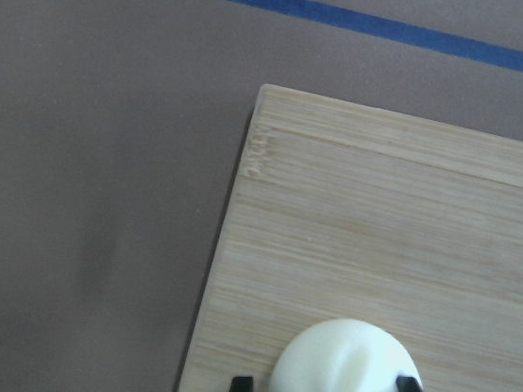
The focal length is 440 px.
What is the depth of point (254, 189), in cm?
18.0
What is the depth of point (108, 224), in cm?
19.3
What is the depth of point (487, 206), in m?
0.179
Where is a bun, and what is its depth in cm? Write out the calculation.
Position in the image: (346, 359)
Endpoints: (281, 355), (409, 355)
Size in pixels = 409 - 281 = 128 px
True size ~ 4.7 cm
Distance from the camera = focal length * true size / size in pixels = 440 * 4.7 / 128 = 16.2 cm
